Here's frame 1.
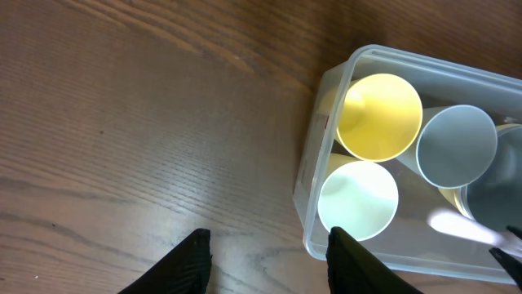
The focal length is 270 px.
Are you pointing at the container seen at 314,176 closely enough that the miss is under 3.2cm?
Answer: No.
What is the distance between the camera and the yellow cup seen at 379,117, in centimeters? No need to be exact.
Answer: About 28cm.
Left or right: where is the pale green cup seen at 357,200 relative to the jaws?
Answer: Right.
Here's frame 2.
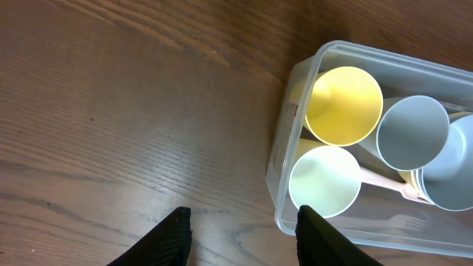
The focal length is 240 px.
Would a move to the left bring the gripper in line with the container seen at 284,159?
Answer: No.
